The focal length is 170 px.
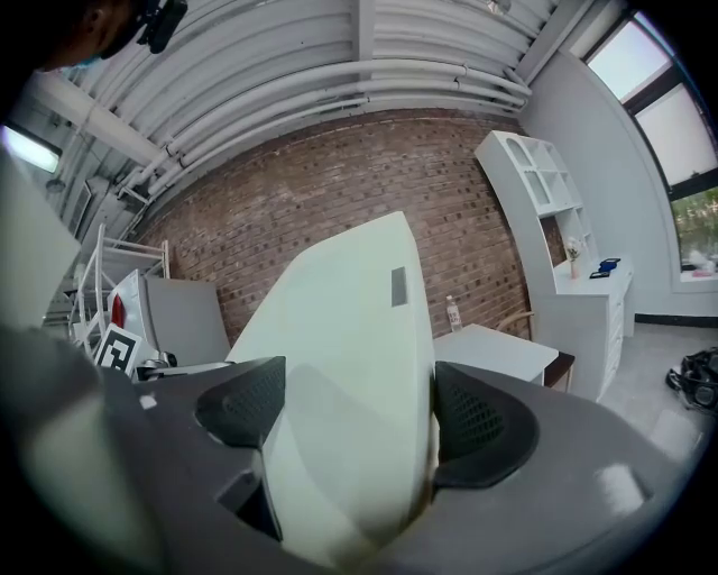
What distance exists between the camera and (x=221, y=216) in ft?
3.41

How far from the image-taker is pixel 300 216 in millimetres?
1034

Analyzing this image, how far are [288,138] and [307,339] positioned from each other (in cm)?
161.2

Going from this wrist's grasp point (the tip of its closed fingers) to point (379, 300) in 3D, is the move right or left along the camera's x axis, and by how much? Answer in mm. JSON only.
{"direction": "right", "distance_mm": 21}

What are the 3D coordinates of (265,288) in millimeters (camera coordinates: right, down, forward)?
(-601, 43, 1019)

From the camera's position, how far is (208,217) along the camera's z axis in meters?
1.04

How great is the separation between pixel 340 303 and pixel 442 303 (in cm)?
105.4

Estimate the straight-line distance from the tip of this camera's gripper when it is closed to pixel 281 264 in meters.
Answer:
1.05

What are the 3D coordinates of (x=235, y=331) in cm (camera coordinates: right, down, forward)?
(-86.0, 35.3, 100.8)

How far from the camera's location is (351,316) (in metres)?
0.11

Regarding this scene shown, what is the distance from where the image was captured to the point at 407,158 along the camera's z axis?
1.05m

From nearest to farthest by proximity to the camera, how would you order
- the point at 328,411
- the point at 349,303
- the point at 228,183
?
the point at 328,411, the point at 349,303, the point at 228,183

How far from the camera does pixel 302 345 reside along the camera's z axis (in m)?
0.11

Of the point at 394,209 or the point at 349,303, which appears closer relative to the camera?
the point at 349,303

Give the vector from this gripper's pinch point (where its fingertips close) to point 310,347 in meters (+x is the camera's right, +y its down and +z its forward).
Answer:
(-0.024, -0.010, -0.003)

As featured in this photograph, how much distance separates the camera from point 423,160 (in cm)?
105.0

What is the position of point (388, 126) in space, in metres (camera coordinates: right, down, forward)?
(0.246, -1.245, 1.067)

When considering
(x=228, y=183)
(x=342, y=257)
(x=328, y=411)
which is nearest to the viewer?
(x=328, y=411)

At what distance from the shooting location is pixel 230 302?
3.335 ft

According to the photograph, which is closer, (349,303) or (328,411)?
(328,411)

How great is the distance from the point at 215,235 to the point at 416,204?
4.820 ft

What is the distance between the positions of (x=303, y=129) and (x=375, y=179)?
2.564ft

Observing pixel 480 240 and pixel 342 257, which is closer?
pixel 342 257

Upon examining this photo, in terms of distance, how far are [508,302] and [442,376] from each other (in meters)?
1.43

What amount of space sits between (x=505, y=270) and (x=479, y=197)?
577mm

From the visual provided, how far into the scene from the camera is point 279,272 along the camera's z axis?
1.02 m

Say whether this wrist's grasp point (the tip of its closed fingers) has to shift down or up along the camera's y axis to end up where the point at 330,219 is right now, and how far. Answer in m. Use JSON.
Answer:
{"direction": "up", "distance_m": 0.446}
